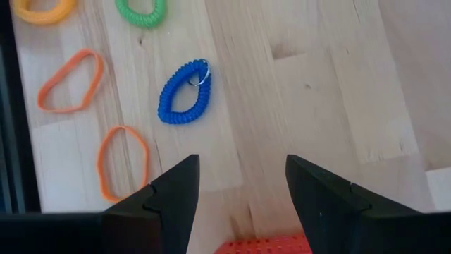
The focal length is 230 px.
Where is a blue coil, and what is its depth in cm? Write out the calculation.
Position in the image: (171, 117)
Edges: (180, 124), (190, 62)
Span in pixels = √((190 − 180)² + (124 − 62)²) = 63 px
Real span ≈ 5.3 cm
Distance = focal length × real span ÷ span in pixels = 230 × 5.3 ÷ 63 = 19.3 cm
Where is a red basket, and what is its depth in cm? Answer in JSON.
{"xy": [285, 244], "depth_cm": 16.3}
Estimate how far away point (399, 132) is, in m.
0.18
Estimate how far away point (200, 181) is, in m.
0.20
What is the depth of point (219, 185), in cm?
19.3
